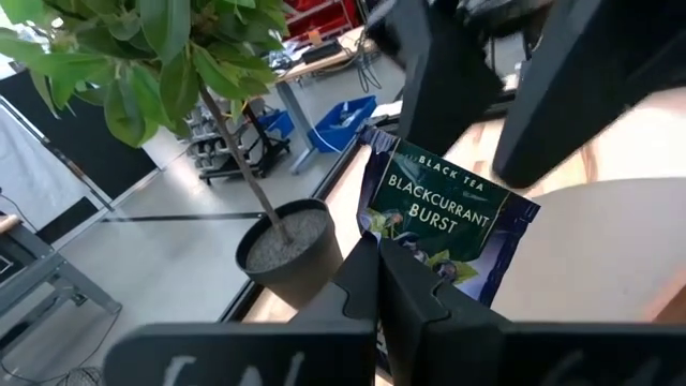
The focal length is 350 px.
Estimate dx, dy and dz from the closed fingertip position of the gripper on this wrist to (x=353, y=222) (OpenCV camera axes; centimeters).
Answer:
(0.1, 2.1, 41.8)

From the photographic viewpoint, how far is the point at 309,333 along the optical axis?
0.115 ft

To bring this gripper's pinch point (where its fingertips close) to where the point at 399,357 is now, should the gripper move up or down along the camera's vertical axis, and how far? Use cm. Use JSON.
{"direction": "down", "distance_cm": 1.7}

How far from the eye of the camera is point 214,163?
3318 mm

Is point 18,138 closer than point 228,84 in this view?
No

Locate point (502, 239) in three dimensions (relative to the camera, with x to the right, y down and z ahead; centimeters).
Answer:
(5.2, 1.4, 11.4)

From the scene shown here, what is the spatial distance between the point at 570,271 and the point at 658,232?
8.6 centimetres

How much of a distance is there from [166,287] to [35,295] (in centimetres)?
86.9

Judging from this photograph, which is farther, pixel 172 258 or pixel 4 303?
pixel 172 258

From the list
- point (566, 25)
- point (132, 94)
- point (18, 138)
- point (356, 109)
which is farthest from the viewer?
point (18, 138)

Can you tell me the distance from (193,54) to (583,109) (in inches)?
9.02

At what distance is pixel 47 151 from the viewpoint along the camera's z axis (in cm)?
353.9

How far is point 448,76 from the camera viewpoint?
5.47 inches

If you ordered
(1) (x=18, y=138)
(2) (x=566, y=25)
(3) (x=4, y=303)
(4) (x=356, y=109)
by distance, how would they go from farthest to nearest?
(1) (x=18, y=138), (4) (x=356, y=109), (3) (x=4, y=303), (2) (x=566, y=25)

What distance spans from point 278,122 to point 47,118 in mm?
2370

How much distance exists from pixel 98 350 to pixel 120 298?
0.43 metres

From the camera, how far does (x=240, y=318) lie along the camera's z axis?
45.2 centimetres

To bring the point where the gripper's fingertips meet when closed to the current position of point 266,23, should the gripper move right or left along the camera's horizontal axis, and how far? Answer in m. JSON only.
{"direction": "left", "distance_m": 0.066}

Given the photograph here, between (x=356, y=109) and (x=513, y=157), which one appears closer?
(x=513, y=157)

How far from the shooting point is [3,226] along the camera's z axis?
1.85 meters

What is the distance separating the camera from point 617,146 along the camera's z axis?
16.69 inches

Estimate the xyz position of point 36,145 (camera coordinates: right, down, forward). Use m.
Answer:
(-3.142, -0.516, 3.487)

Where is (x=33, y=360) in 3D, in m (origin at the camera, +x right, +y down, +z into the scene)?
(-1.973, 1.042, 2.174)

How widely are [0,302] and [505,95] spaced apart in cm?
263.8

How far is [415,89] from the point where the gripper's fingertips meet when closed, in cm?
6.8

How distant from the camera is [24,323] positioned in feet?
6.89

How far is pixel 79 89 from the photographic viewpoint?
0.805 feet
